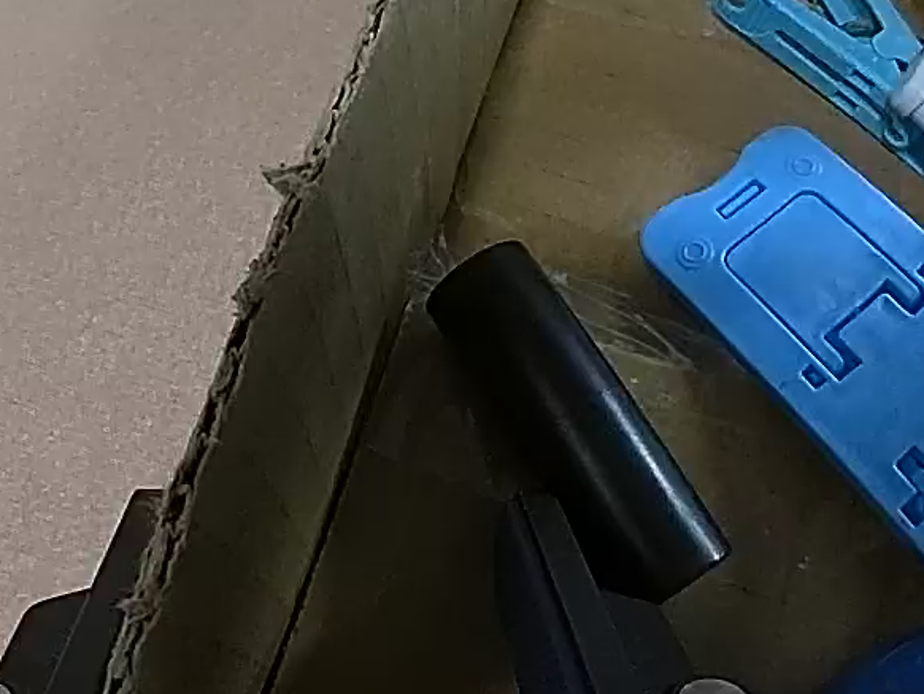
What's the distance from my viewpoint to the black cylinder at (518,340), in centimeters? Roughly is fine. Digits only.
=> 12
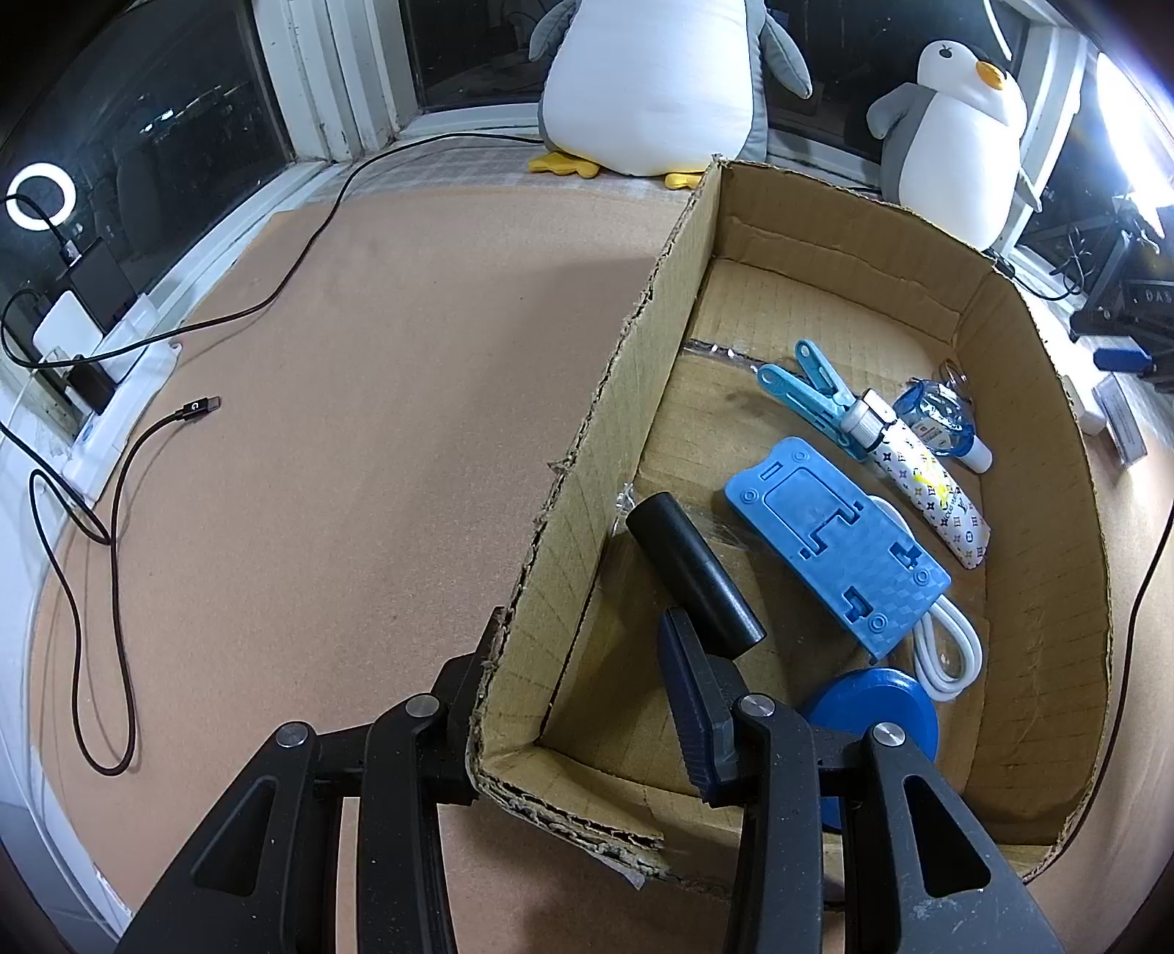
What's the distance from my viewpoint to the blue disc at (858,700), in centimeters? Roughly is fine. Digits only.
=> 10
